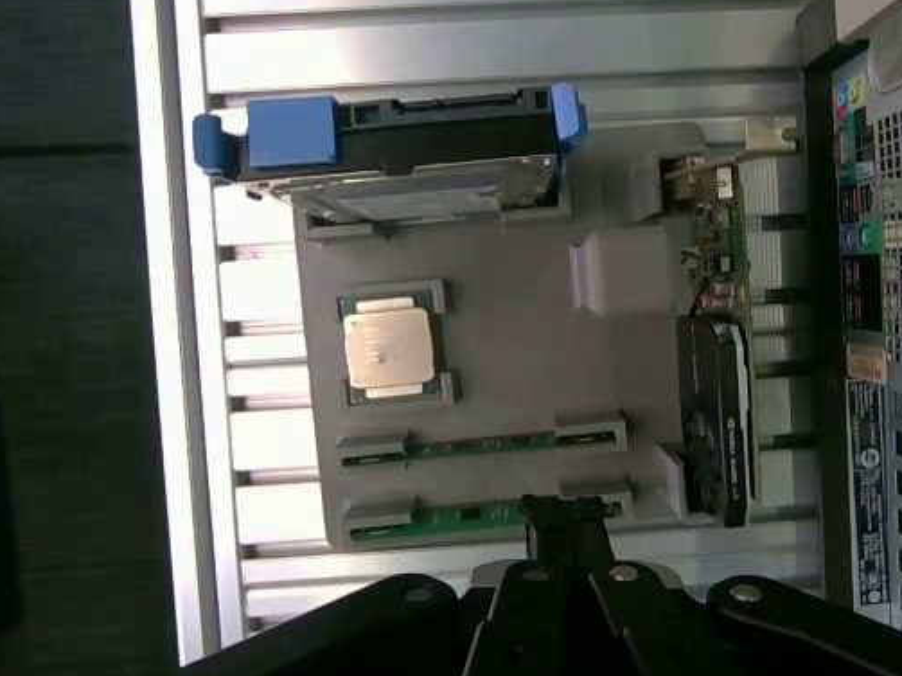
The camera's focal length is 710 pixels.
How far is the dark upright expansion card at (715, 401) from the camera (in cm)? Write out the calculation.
Real span ≈ 9.2 cm
Edges: (709, 314), (724, 524)
Span in the image = sqrt((724 - 709)^2 + (524 - 314)^2) = 211 px
Distance = focal length * real span / span in the image = 710 * 9.2 / 211 = 31.0 cm
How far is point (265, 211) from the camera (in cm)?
37.1
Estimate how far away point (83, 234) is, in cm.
120.1
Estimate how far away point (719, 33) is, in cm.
37.8
